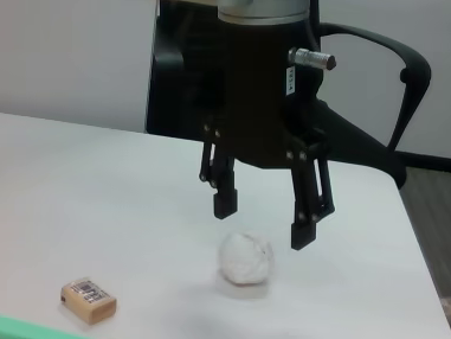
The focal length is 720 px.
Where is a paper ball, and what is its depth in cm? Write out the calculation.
Position in the image: (245, 260)
Endpoints: (246, 231), (246, 286)
Size in the image = 286 - 231 = 55 px
Real size: about 3.9 cm
Depth = focal length * real size / size in the image = 720 * 3.9 / 55 = 51.1 cm
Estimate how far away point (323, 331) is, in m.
0.47
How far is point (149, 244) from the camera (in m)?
0.56
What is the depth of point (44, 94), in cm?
83.8
